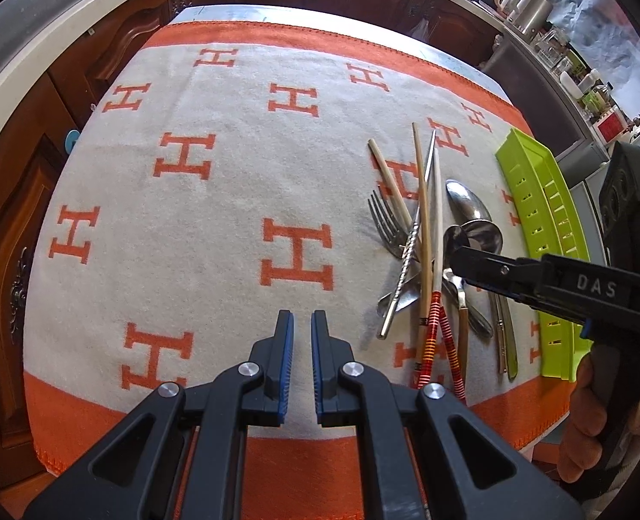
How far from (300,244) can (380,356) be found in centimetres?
9.1

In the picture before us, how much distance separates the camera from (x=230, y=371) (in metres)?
0.078

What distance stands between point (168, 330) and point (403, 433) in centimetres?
13.9

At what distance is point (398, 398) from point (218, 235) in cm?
13.9

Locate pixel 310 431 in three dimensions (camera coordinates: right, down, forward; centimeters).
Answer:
(-0.4, 10.7, 13.8)

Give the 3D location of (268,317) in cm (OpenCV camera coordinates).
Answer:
(-3.0, 3.5, 15.4)

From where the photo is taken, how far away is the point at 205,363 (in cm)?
13.7

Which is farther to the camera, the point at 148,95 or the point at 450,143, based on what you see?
the point at 450,143

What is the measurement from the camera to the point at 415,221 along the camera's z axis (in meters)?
0.184

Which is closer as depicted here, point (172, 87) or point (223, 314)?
point (223, 314)

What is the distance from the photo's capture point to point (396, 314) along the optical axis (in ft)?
0.570

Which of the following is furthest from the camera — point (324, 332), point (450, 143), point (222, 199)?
point (450, 143)

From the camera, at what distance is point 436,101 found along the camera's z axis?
26.8 cm

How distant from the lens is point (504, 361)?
0.591 ft

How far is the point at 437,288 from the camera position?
16.6cm

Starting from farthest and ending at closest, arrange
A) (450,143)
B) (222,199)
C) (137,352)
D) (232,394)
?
1. (450,143)
2. (222,199)
3. (137,352)
4. (232,394)

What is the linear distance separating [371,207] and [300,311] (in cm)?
9.4

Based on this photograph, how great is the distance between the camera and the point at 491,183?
0.245 m

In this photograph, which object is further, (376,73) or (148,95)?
(376,73)

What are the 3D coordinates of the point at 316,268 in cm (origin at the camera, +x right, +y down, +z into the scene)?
(-0.2, 0.5, 17.0)

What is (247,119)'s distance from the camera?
0.192 m

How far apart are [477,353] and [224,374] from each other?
19.6cm

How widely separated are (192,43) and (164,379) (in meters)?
0.356
